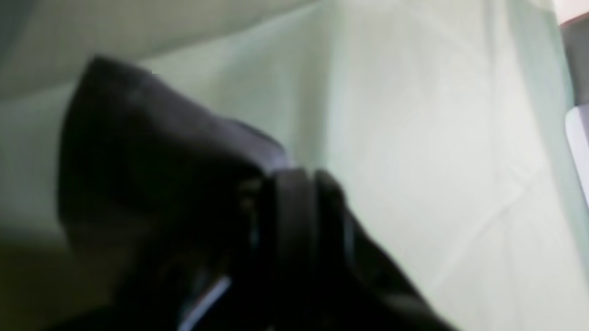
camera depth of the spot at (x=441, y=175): 43.9 cm
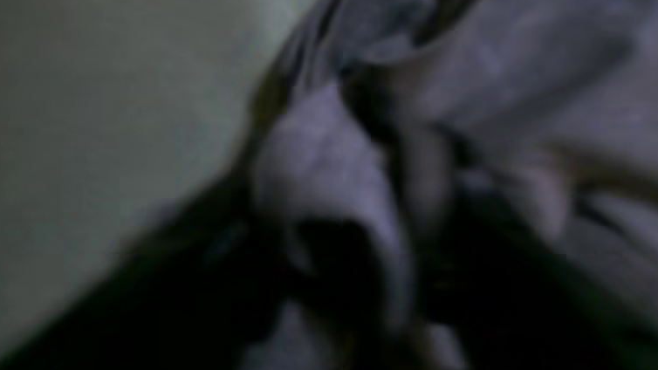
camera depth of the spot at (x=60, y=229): 11.9 cm
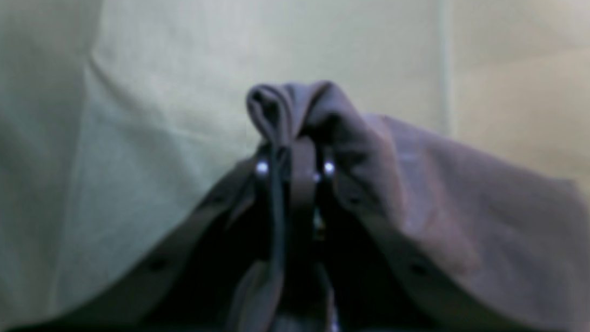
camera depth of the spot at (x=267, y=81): 19.1 cm
